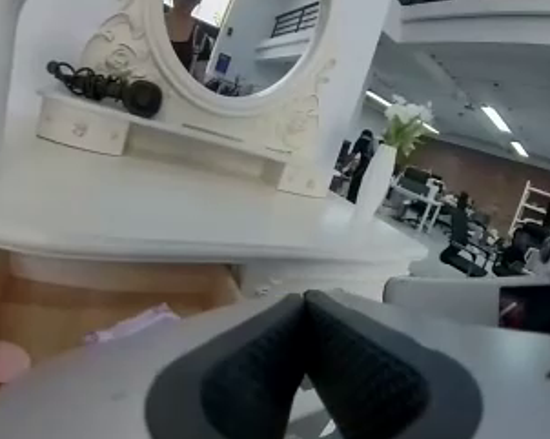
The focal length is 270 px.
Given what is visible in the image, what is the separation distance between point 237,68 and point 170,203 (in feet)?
1.396

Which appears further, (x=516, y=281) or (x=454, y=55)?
(x=454, y=55)

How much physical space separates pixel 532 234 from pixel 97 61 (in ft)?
14.291

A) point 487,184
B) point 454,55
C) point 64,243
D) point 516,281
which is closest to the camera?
point 516,281

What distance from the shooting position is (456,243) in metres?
2.879

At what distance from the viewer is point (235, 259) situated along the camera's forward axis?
1.246ft

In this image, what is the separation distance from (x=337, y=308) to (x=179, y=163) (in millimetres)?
612

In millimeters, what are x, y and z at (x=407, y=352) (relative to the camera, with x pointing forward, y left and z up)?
(70, -34, -38)

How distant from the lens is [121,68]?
0.498 meters

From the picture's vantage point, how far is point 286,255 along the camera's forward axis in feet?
1.365

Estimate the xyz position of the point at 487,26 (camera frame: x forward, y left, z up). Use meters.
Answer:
(1.719, -2.025, 1.729)

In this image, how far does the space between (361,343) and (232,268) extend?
1.196 ft

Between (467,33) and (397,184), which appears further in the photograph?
(397,184)

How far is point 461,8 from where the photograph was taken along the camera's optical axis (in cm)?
184.3

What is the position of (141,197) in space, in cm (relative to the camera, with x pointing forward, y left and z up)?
(39.6, 20.0, 2.6)

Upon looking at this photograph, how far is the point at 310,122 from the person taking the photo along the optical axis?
0.781m

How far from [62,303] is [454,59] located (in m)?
3.947

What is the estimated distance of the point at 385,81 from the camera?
13.960 feet

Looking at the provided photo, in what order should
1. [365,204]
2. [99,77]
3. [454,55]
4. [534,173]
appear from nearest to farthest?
[99,77] < [365,204] < [454,55] < [534,173]

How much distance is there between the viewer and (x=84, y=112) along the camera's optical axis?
428 millimetres

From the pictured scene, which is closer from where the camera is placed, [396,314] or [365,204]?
[396,314]

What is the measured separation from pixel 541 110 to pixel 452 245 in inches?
103.06

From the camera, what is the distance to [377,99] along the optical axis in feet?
13.988
